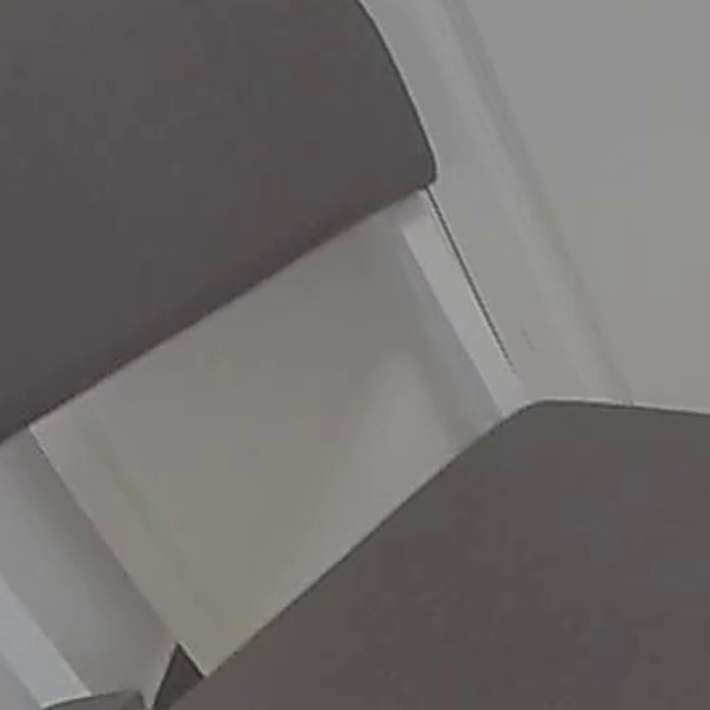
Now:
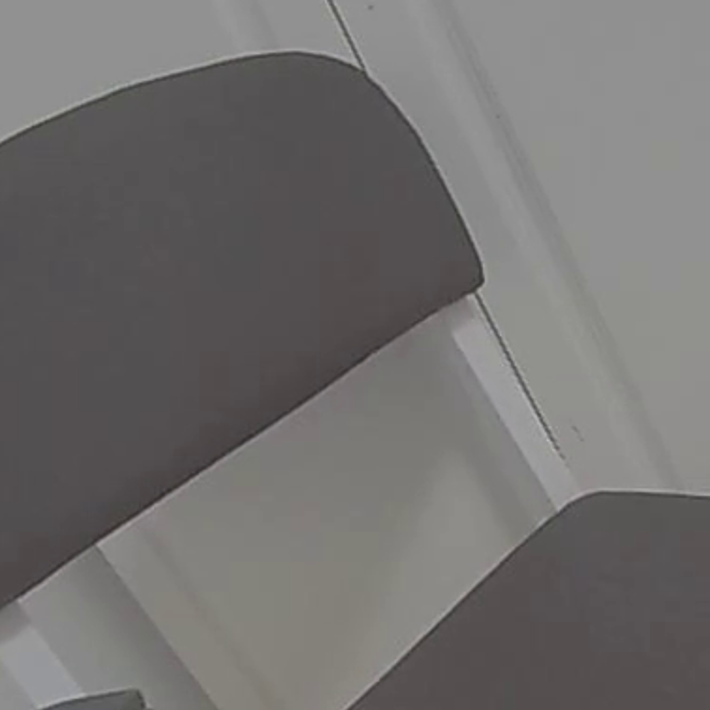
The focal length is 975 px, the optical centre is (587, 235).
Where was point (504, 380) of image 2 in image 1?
[454, 284]
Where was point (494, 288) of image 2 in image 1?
[448, 188]
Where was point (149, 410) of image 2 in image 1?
[84, 293]
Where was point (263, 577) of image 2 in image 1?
[205, 479]
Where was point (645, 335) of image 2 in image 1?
[601, 243]
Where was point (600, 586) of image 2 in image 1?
[542, 494]
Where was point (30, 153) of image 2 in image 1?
out of view
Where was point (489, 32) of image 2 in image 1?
out of view
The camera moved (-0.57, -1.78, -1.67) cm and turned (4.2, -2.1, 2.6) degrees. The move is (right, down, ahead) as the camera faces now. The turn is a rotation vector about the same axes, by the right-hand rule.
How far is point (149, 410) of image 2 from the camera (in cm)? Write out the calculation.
Same point in image 1: (84, 293)
Lens distortion: too large to triangulate
Depth ≈ 48.3 cm
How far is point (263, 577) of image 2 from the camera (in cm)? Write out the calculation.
Same point in image 1: (205, 479)
Lens distortion: too large to triangulate
Depth ≈ 76.2 cm
